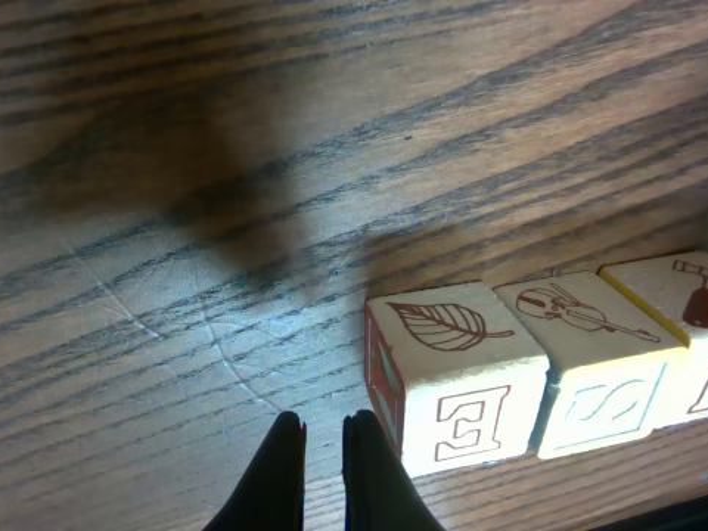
viewer distance to the surface at 213,46 = 0.08 m
the surface at 695,328 z-depth = 0.11 m
viewer distance to the surface at 140,213 = 0.09 m
the surface at 49,307 observed depth = 0.10 m
depth order the surface at 633,71 vs the surface at 165,450 - farther = the surface at 165,450
the surface at 62,241 z distance from camera = 0.09 m
